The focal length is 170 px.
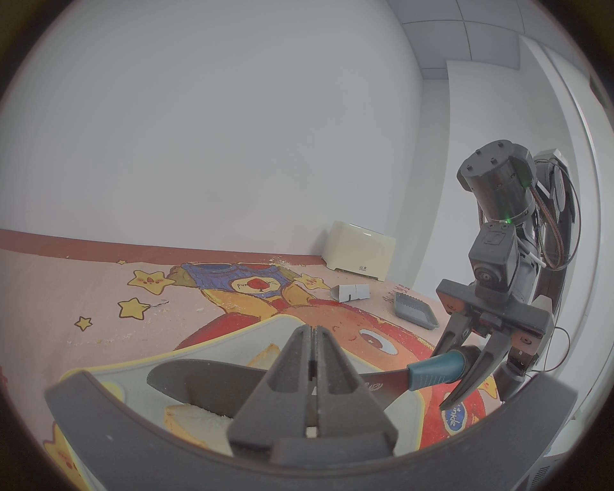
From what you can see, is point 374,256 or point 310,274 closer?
point 310,274

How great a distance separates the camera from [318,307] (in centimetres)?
26.8

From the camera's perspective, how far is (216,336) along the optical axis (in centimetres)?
14.3

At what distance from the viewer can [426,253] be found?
3.409 ft

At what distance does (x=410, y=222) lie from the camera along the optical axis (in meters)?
1.15

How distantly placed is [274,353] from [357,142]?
769 millimetres

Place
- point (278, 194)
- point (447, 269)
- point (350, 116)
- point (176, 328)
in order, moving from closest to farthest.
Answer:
1. point (176, 328)
2. point (278, 194)
3. point (350, 116)
4. point (447, 269)

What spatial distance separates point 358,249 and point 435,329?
319mm

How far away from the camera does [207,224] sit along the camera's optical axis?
1.153 ft

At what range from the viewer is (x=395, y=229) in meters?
1.22

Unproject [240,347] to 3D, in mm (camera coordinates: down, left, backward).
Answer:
(100, 64, -138)

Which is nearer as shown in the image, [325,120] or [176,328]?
[176,328]

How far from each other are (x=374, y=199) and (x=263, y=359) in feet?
2.94

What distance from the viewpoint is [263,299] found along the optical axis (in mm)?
246

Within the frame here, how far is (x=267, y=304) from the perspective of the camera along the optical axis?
0.23 metres

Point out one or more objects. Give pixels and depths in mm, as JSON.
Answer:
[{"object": "small block", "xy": [350, 293], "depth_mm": 326}, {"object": "small tray", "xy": [414, 310], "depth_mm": 350}]

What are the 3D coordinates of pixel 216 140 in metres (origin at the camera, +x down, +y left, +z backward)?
(-0.232, 0.197, -0.304)

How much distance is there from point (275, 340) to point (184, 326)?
0.325 feet
